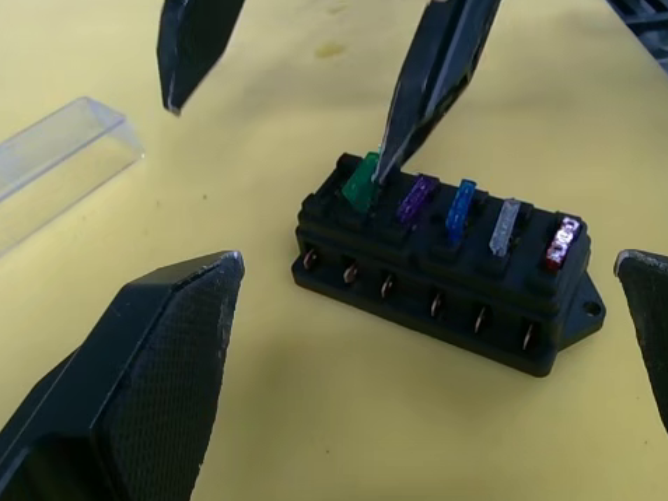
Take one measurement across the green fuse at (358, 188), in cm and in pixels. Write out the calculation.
True size ≈ 1.6 cm
Endpoints: (356, 210), (361, 161)
Size in pixels = √((361 - 356)² + (210 - 161)²) = 49 px
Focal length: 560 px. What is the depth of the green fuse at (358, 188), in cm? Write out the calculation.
Depth = focal length × true size / size in pixels = 560 × 1.6 / 49 = 18.3 cm
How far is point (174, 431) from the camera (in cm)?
7.1
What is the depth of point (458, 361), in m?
0.172
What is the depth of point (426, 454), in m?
0.153
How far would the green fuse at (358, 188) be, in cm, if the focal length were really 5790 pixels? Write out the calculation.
Depth = focal length × true size / size in pixels = 5790 × 1.6 / 49 = 189.1 cm
